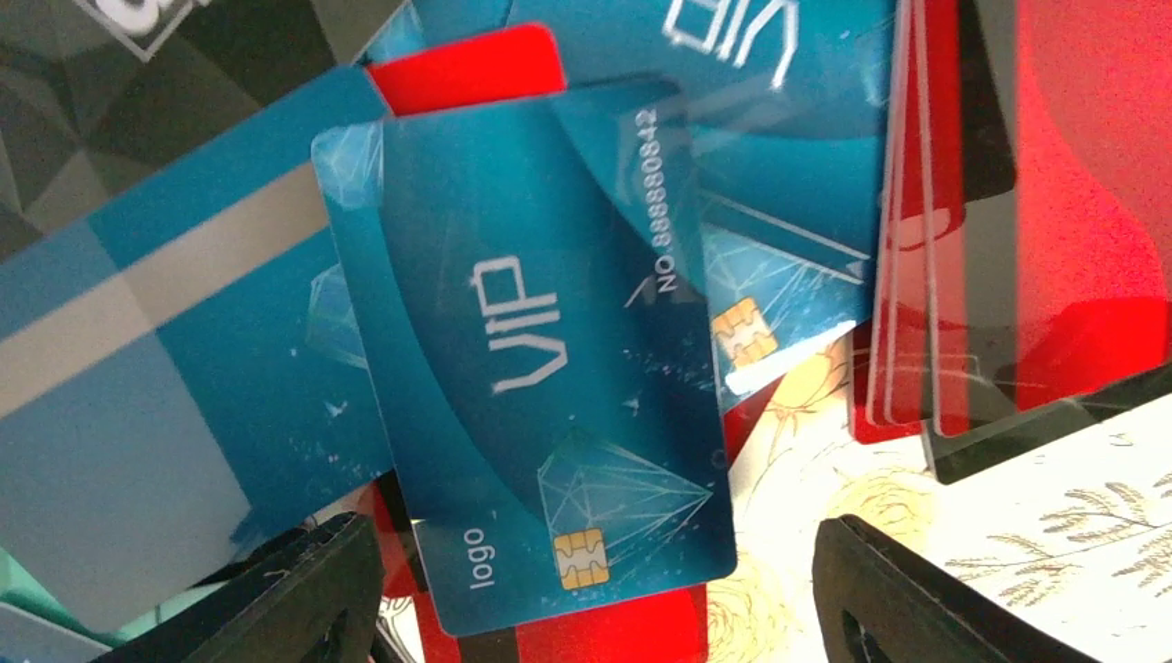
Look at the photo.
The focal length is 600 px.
true length of the blue VIP card near [514, 207] (cm): 9
breadth of the blue VIP card near [514, 207] (cm): 5
depth of the blue VIP card near [514, 207] (cm): 9
